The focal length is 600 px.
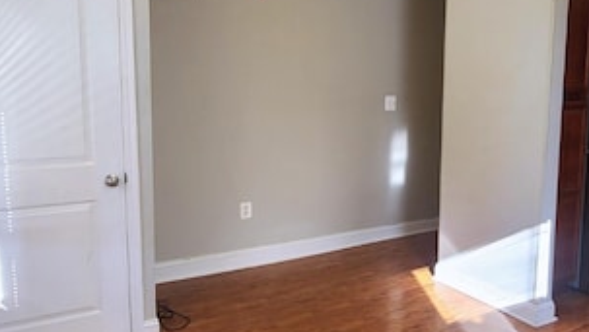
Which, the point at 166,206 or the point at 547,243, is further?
the point at 166,206

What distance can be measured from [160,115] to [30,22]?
1.25 m

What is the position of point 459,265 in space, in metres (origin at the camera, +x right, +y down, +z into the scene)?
(1.08, 0.64, 3.79)

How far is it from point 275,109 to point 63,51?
1737 mm

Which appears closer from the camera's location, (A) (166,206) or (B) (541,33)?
(B) (541,33)

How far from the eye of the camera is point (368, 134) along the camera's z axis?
4759 millimetres

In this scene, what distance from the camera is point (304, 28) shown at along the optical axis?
14.4ft

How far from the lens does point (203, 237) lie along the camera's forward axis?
4231 millimetres

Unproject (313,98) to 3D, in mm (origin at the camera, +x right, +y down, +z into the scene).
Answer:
(160, -504, 4495)

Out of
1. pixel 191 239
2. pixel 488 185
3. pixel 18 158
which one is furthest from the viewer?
pixel 191 239

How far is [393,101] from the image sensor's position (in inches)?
190

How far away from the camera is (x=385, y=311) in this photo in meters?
3.48

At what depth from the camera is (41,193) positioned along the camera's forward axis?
9.56ft

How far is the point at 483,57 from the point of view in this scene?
3.45 m

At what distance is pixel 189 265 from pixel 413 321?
1.62 m

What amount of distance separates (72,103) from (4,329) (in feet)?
3.43

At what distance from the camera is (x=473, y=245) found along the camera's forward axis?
366 centimetres

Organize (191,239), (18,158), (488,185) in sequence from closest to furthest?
(18,158), (488,185), (191,239)

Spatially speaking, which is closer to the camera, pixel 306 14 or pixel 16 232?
pixel 16 232

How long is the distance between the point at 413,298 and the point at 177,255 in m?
1.59

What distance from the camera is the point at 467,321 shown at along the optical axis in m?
3.29

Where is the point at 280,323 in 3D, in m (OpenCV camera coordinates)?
(-0.06, 0.87, 3.39)

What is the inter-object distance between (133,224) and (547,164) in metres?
2.16
